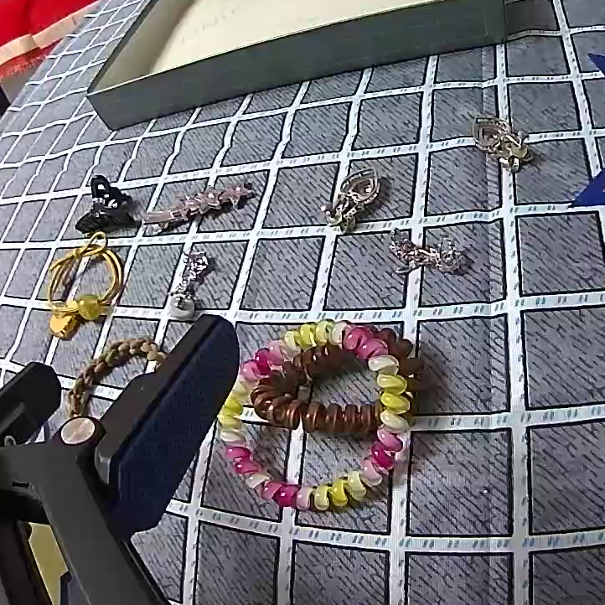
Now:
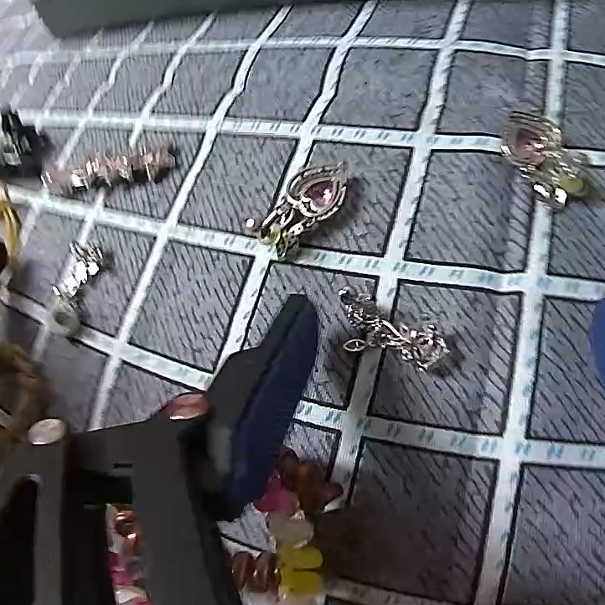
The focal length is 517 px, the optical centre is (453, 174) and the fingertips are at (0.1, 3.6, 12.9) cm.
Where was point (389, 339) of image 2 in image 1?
[424, 261]
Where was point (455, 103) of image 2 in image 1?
[439, 123]
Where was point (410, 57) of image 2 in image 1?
[404, 99]
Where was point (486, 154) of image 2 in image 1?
[465, 148]
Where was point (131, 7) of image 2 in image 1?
[178, 96]
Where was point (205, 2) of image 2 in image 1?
[242, 85]
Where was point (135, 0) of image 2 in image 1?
[180, 91]
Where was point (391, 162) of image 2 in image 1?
[405, 164]
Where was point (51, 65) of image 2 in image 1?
[115, 147]
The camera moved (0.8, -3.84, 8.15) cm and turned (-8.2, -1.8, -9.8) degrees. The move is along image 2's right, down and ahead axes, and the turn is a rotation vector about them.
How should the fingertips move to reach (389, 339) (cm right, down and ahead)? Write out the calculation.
In image 1: (424, 261)
Lens distortion: small
Without the rotation = (424, 261) rotated by (8.2, 1.8, 9.8) degrees = (433, 182)
Parallax in y = 182 − 339 = -157 px
Pixels from centre = 182 − 174 = 8 px
Depth = (focal length × move down − pixels from centre × move ahead) ÷ parallax = (517 × (-3.84) − 8 × 8.15) ÷ (-157) = (-1985.28 − 65.2) ÷ (-157) = -2050.48 ÷ (-157) = 13.1 cm
Right of the camera ≈ -1.7 cm
Down from the camera ≈ 4.4 cm
From the fingertips = (right, down, depth) − fingertips = (-1.7, 4.4, 13.1) − (0.1, 3.6, 12.9) = (-1.8, 0.8, 0.2) cm
Is that point where the fingertips would close? yes
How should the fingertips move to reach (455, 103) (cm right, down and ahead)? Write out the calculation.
In image 1: (439, 123)
Lens distortion: small
Without the rotation = (439, 123) rotated by (8.2, 1.8, 9.8) degrees = (471, 47)
Parallax in y = 47 − 103 = -56 px
Pixels from centre = 47 − 174 = -127 px
Depth = (focal length × move down − pixels from centre × move ahead) ÷ parallax = (517 × (-3.84) − (-127) × 8.15) ÷ (-56) = (-1985.28 − (-1035.05)) ÷ (-56) = -950.23 ÷ (-56) = 17.0 cm
Right of the camera = (x − centre x) × depth ÷ focal length = (455 − 453) × 17.0 ÷ 517 = 0.1 cm
Down from the camera = (y − centre y) × depth ÷ focal length = (103 − 174) × 17.0 ÷ 517 = -2.3 cm
From the fingertips = (right, down, depth) − fingertips = (0.1, -2.3, 17.0) − (0.1, 3.6, 12.9) = (0.0, -5.9, 4.1) cm
Is that point where the fingertips would close? no
